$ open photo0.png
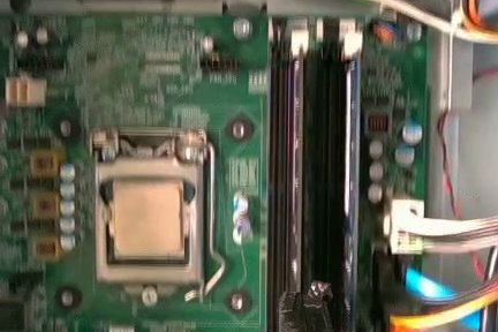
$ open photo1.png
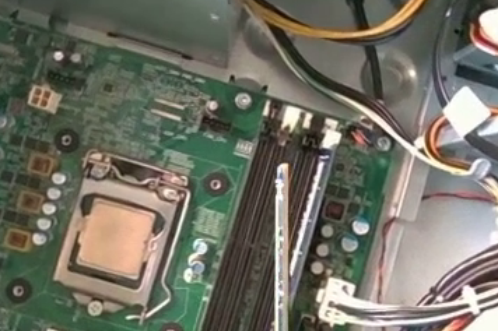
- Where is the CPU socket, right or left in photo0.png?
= left
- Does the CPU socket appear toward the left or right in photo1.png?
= left
